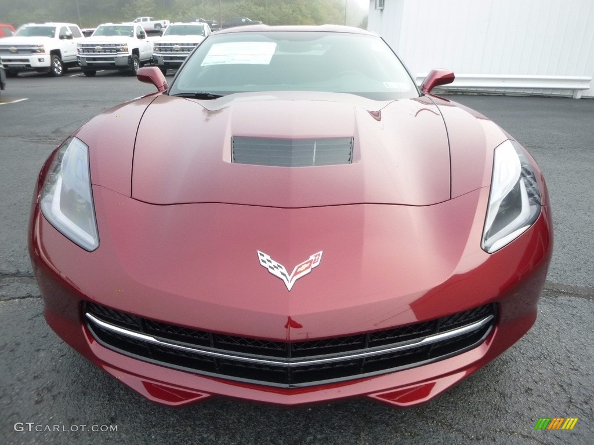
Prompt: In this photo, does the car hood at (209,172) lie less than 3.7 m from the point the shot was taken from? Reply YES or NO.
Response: YES.

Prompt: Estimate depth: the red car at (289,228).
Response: About 1.9 m.

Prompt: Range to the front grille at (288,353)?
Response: About 1.8 m.

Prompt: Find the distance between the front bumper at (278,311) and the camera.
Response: About 1.8 m.

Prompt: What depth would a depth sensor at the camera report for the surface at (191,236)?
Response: About 2.0 m.

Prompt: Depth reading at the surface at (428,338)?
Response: About 1.9 m.

